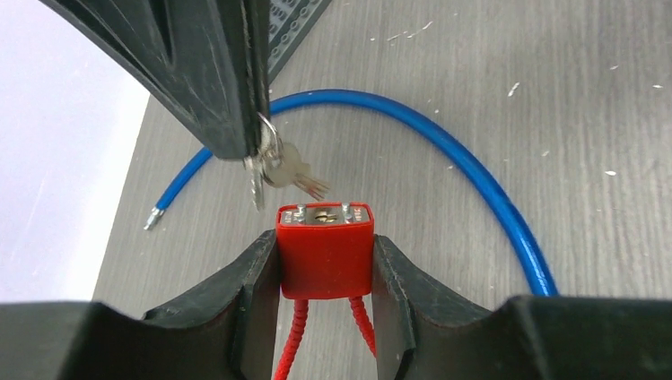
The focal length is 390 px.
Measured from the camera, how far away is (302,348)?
282 millimetres

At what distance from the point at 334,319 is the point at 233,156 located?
184mm

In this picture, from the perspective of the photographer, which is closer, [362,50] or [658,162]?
[658,162]

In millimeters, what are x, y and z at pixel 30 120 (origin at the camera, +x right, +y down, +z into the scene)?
(-400, -91, 499)

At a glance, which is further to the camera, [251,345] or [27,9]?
[27,9]

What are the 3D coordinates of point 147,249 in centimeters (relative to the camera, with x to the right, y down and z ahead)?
(-22.6, 7.2, 46.0)

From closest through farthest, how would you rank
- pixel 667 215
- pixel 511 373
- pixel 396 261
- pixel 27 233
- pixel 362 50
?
pixel 511 373
pixel 396 261
pixel 667 215
pixel 362 50
pixel 27 233

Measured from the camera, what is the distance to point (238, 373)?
7.8 cm

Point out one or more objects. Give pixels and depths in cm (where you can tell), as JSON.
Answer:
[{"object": "key", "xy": [291, 168], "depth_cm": 13.1}, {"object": "red padlock", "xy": [325, 270], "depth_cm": 13.2}, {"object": "blue cable", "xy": [489, 185]}]

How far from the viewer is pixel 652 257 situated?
17.9cm

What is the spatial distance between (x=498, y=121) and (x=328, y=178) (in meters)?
0.134

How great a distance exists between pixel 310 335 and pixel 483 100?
0.202 m

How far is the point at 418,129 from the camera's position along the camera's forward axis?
0.887 feet

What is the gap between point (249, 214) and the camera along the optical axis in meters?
0.363

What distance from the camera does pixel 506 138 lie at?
23.8 centimetres

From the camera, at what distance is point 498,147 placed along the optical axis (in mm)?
239

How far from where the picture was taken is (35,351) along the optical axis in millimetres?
31

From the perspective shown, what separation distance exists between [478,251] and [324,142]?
0.525ft
